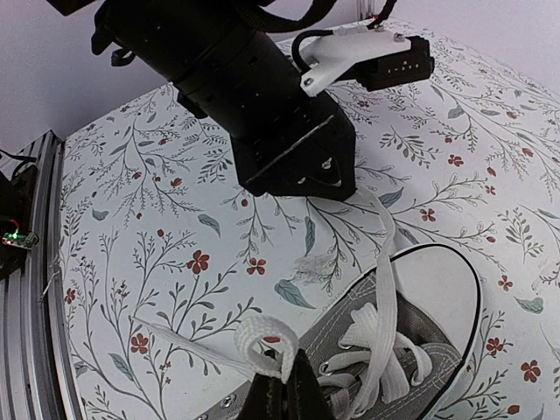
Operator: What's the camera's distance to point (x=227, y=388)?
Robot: approximately 15.9 centimeters
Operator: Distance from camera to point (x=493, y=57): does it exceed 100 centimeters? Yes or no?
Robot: no
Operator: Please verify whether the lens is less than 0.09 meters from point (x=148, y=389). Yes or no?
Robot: no
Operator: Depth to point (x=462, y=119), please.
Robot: approximately 29.1 centimeters
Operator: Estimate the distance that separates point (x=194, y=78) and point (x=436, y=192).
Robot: approximately 20.8 centimeters
